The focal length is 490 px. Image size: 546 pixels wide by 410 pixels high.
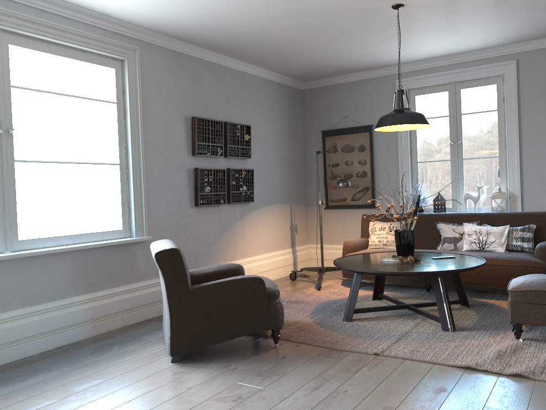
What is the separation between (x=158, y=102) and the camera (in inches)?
191

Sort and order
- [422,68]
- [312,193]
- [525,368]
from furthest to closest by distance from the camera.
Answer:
[312,193], [422,68], [525,368]

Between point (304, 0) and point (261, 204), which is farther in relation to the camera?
point (261, 204)

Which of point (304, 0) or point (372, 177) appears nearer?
point (304, 0)

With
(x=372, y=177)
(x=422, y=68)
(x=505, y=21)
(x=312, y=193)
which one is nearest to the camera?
(x=505, y=21)

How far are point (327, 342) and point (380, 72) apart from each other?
417 cm

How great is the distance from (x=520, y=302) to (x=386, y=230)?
2429 mm

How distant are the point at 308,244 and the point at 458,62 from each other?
3.19 meters

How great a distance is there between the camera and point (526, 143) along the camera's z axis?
568cm

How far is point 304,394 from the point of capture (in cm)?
276

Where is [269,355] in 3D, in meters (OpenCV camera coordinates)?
(-0.03, 1.05, 3.44)

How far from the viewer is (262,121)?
6.38 m

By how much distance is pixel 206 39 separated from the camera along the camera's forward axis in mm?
5010

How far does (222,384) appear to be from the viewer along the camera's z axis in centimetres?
295

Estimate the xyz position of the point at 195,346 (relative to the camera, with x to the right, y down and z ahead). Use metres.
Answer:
(-0.53, 0.97, 3.38)

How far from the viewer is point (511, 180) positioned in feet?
18.9

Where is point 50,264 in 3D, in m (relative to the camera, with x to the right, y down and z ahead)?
(-1.75, 0.46, 3.87)

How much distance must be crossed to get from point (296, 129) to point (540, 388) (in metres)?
5.00

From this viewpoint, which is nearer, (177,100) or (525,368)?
(525,368)

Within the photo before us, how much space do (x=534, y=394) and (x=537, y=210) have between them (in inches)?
140

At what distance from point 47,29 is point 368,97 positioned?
13.8 feet

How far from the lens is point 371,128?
666cm

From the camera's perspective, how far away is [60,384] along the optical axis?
306cm
